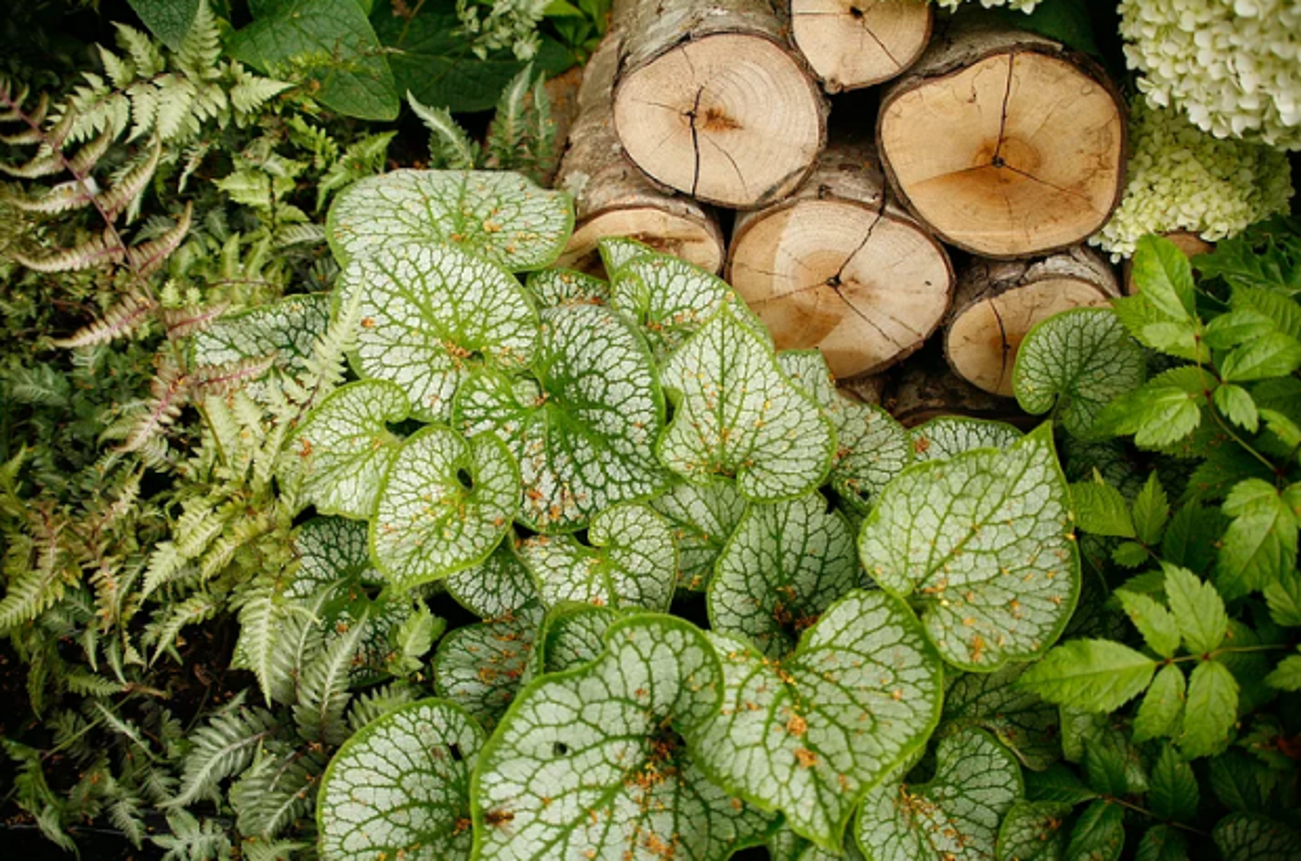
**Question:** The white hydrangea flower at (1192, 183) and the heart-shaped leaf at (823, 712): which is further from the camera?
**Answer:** The white hydrangea flower

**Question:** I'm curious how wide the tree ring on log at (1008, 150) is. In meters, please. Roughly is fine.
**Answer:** 0.15 meters

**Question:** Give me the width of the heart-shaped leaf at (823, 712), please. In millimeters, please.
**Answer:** 122 millimeters

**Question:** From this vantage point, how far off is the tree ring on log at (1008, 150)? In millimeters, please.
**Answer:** 693 millimeters

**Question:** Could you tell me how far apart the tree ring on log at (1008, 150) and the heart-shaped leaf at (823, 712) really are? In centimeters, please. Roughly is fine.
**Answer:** 38 centimeters

